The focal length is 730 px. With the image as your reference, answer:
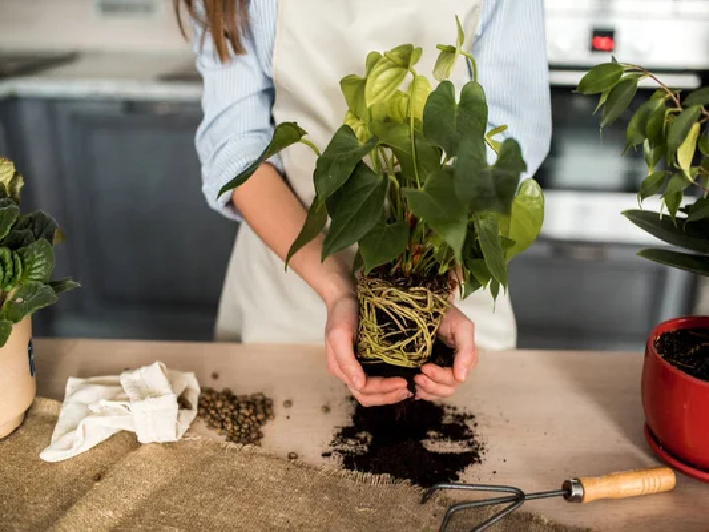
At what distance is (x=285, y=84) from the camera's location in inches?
42.9

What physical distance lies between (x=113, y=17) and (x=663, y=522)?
2.32m

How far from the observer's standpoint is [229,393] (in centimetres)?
91

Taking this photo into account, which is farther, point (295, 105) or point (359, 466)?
point (295, 105)

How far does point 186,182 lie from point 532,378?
1485 mm

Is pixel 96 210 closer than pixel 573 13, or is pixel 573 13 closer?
pixel 573 13

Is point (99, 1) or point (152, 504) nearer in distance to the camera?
point (152, 504)

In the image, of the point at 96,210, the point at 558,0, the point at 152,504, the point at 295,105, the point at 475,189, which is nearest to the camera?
the point at 475,189

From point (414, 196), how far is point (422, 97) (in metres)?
0.20

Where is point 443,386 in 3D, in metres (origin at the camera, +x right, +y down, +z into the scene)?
(0.10, 0.13, 0.78)

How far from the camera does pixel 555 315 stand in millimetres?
2147

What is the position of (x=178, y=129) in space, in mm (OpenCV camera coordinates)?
(-511, -397, 2133)

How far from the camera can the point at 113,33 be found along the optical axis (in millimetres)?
2449

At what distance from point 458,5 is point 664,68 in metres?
1.12

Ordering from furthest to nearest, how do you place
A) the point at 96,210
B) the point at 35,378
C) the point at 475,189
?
the point at 96,210
the point at 35,378
the point at 475,189

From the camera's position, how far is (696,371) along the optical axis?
754 millimetres

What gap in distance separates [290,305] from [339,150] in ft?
1.96

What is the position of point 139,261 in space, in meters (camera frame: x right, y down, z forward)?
(-0.68, -0.01, 2.31)

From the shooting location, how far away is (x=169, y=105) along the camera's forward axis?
2.10 metres

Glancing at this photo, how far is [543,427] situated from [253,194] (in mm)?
502

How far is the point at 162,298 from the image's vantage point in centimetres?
235

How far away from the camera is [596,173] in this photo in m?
2.00

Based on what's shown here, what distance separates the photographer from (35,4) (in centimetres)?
249
